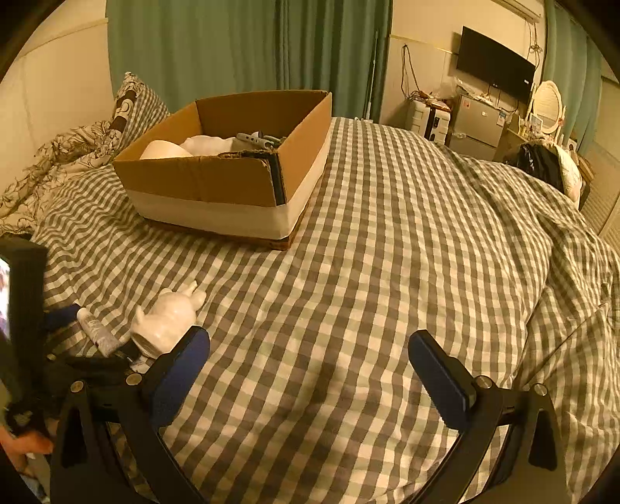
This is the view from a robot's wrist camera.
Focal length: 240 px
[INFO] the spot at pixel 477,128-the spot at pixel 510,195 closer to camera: spot at pixel 510,195
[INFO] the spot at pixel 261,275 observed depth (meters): 0.22
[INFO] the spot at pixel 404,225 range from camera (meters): 0.25
